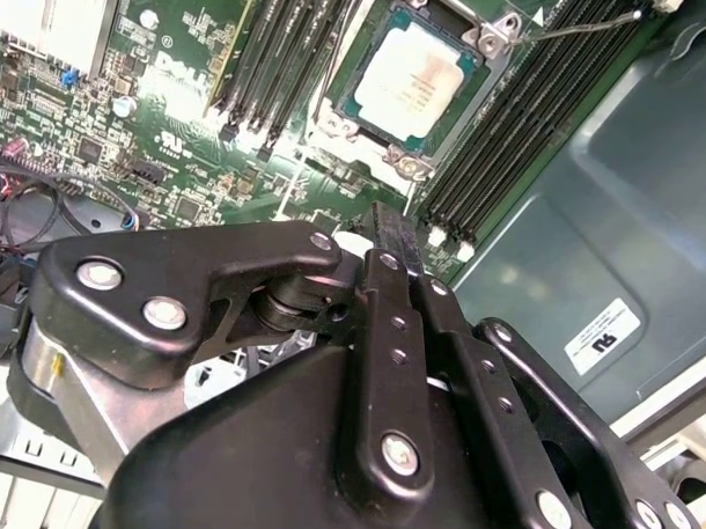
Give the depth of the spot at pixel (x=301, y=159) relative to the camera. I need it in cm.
Roughly 25.0 centimeters
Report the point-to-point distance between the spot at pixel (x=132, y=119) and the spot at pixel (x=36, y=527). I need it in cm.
Roughly 51.7 centimeters
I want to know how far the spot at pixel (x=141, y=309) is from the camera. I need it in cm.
Roughly 6.8 centimeters
